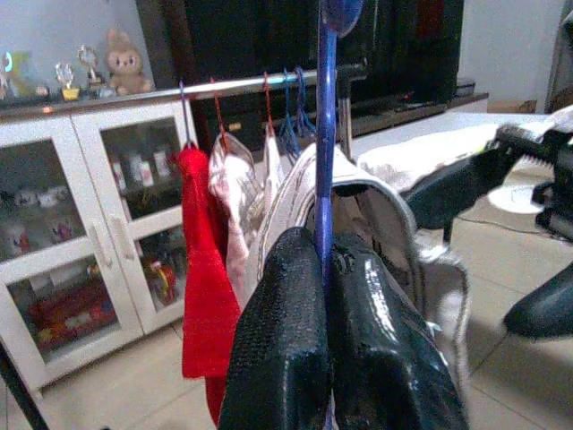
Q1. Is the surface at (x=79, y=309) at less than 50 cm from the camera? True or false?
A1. false

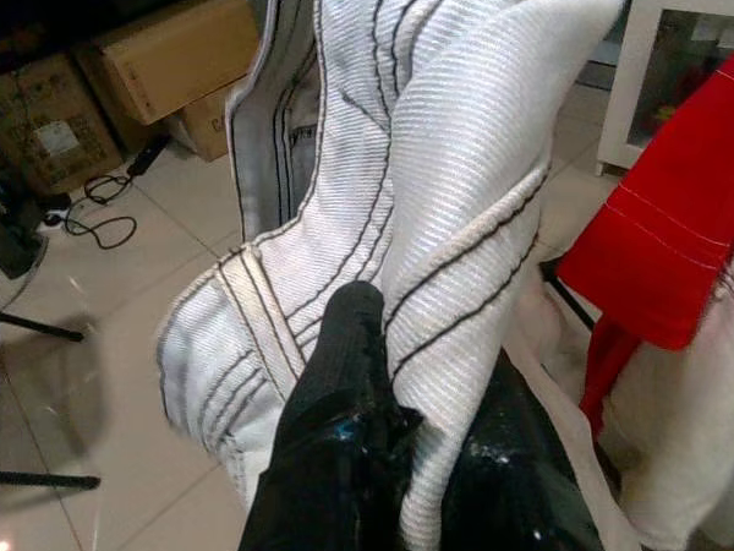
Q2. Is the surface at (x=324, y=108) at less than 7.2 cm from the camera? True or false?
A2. false

